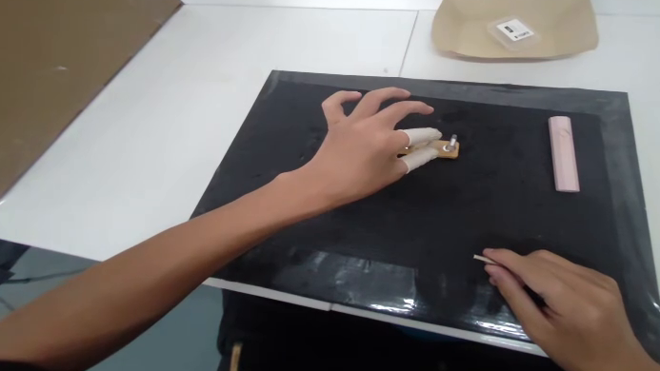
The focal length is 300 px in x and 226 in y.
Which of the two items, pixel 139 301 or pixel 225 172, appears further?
pixel 225 172

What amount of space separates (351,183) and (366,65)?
0.243m

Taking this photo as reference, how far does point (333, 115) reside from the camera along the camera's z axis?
0.253 m

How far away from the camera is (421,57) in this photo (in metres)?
0.345

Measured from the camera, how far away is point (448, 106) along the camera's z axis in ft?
1.055

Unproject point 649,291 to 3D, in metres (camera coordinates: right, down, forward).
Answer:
(0.264, 0.119, 0.236)

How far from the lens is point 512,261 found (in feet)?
0.784

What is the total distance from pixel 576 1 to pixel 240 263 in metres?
0.545

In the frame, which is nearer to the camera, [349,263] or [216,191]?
[349,263]

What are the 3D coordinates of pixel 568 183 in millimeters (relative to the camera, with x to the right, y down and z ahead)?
(224, 3, 255)

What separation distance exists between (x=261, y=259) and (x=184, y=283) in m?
0.091

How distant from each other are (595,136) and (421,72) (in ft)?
0.726

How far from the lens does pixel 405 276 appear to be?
30.4 centimetres

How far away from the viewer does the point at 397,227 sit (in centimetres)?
31.1

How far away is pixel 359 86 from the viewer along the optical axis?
1.192 feet

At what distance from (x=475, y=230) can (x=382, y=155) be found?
147 millimetres

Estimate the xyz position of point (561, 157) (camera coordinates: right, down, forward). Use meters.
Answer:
(0.228, -0.031, 0.261)

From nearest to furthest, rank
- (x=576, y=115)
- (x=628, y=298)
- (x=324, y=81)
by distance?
(x=628, y=298) < (x=576, y=115) < (x=324, y=81)

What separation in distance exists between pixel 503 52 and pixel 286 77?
0.289 meters

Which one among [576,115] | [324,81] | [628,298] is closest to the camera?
[628,298]

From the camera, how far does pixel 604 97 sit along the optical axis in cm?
26.6

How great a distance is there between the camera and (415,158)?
274mm

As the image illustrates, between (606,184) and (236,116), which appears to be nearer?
(606,184)
